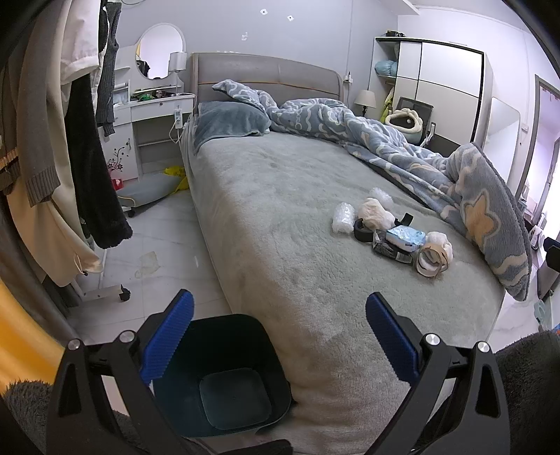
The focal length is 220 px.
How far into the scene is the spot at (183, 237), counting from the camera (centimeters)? 98.8 cm
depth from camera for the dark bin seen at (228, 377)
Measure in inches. 18.9 in
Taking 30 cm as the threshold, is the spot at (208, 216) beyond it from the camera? Yes
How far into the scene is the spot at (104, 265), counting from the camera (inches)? 29.7 in
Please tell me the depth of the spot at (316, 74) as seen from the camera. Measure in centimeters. 170.8 cm
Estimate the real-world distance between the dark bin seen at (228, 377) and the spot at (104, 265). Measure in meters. 0.769 m
